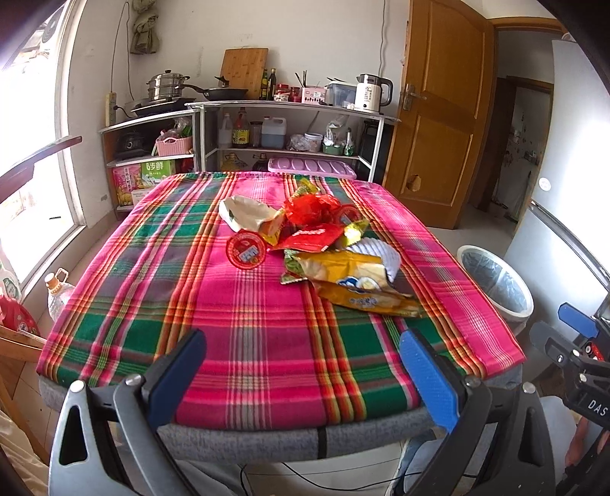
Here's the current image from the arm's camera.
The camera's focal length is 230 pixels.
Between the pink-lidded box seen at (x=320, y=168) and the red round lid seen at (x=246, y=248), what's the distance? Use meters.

1.260 m

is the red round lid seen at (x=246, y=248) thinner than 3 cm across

no

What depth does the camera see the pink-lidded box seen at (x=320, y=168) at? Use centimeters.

137.1 cm

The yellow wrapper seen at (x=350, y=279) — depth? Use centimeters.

20.0 cm

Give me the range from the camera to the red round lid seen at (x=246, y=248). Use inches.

10.3 in

